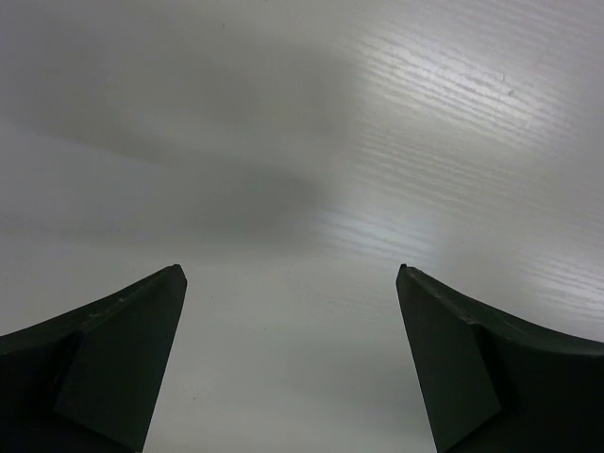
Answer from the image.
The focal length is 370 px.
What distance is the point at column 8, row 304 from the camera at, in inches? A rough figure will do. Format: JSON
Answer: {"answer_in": 9}
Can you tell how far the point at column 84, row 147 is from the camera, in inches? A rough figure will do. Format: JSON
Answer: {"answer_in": 7}
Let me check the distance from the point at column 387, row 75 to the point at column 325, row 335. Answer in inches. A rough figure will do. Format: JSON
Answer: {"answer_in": 6}
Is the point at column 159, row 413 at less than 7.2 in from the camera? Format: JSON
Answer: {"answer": false}
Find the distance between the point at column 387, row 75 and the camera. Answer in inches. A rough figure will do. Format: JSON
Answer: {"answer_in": 7}
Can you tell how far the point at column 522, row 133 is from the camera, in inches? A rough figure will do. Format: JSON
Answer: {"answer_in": 7}
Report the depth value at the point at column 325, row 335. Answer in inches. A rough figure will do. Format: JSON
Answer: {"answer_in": 9}
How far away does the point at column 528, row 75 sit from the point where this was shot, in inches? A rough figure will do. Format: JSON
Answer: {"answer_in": 7}
